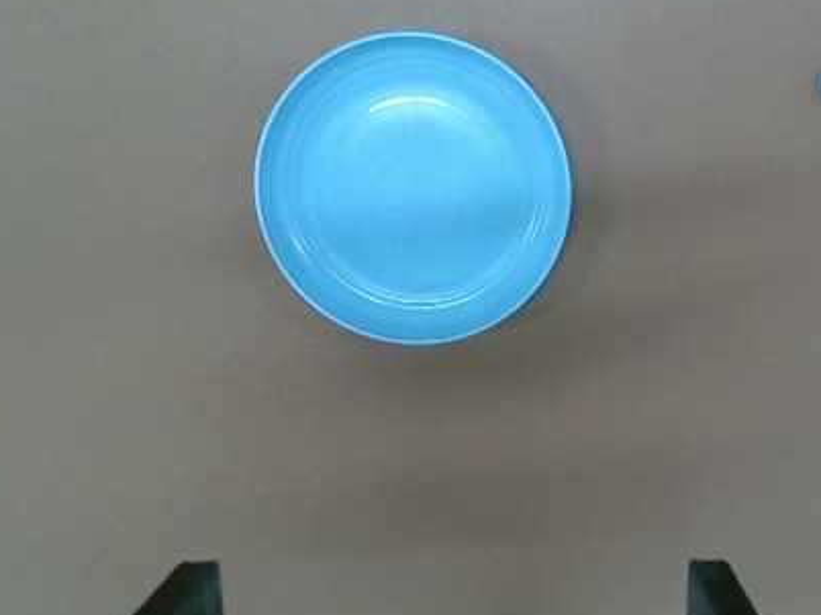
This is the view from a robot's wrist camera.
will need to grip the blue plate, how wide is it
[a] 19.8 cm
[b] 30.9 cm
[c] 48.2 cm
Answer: [a] 19.8 cm
